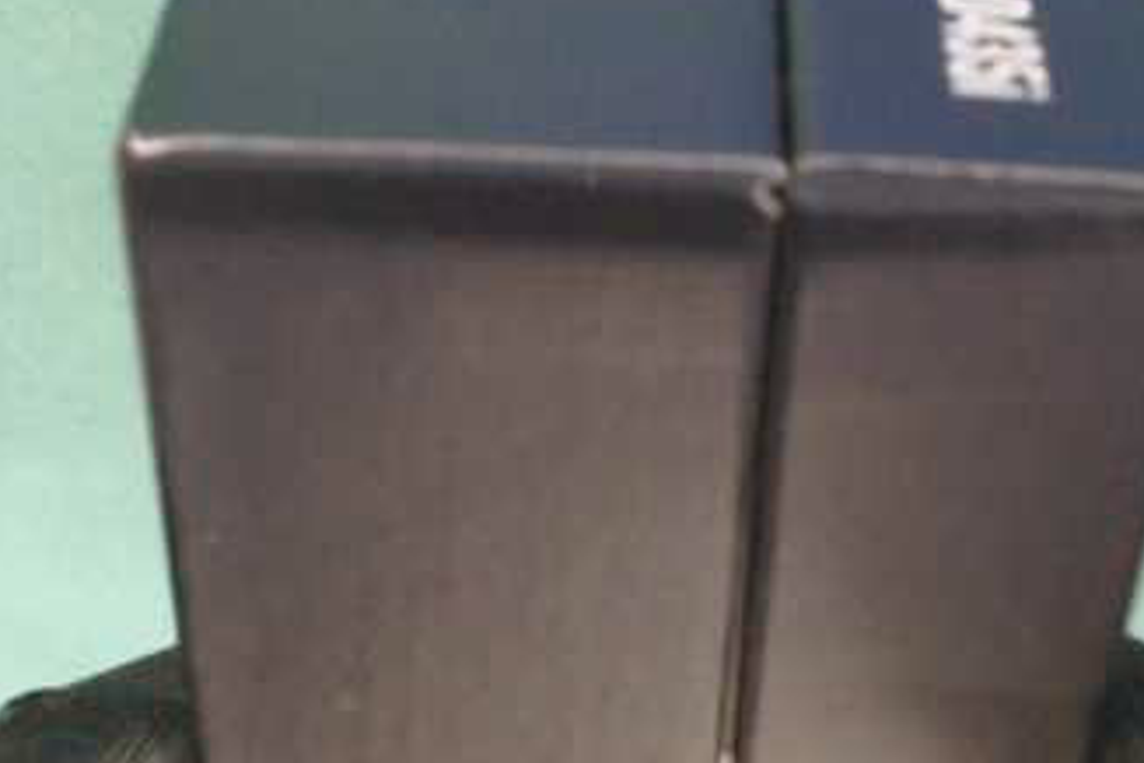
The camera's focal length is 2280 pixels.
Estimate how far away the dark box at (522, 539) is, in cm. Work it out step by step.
True size ≈ 2.8 cm
Endpoints: (173, 539), (743, 539)
Size in the image = 743 - 173 = 570 px
Depth = focal length * true size / size in the image = 2280 * 2.8 / 570 = 11.2 cm
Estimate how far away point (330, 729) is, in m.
0.119
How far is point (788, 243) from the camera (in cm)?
10.0
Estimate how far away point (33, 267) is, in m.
0.253
